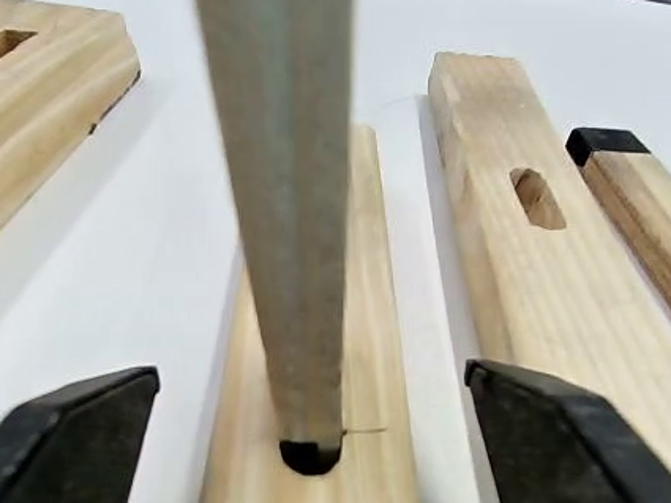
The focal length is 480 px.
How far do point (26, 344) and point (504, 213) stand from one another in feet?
0.504

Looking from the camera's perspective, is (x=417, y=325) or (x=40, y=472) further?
(x=417, y=325)

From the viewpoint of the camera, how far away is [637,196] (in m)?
0.195

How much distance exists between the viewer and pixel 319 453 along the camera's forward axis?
0.281 ft

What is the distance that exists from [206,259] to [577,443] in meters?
0.131

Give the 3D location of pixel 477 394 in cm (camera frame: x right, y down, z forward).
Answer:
(2.7, 2.7, 8.9)

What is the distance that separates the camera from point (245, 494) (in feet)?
0.278

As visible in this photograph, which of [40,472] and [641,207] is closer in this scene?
[40,472]

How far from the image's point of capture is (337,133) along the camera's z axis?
0.053 meters

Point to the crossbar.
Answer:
(280, 142)

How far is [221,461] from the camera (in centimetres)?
9.0

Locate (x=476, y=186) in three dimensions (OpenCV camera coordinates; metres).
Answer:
(0.050, -0.022, 0.178)

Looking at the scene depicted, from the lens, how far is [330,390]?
0.239 feet

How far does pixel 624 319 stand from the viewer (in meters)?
0.135

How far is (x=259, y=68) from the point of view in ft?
0.167

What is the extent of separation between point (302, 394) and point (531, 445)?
0.120ft

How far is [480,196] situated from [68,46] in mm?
184

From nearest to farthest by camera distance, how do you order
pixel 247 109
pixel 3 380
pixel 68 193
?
pixel 247 109
pixel 3 380
pixel 68 193
